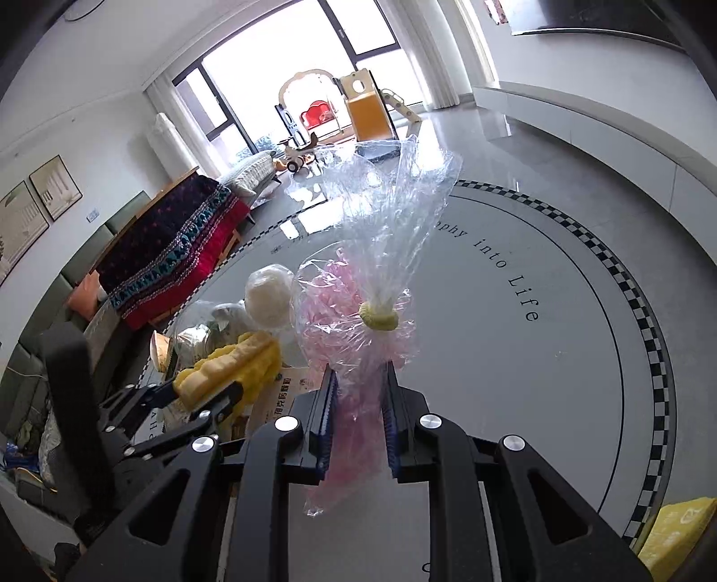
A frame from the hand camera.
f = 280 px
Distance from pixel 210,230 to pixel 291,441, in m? 1.781 metres.
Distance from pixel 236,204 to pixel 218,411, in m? 1.931 metres.
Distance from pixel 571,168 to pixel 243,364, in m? 1.695 metres.
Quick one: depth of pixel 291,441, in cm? 7.1 centimetres.
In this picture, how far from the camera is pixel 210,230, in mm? 1506 millimetres.
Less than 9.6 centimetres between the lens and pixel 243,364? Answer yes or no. No.
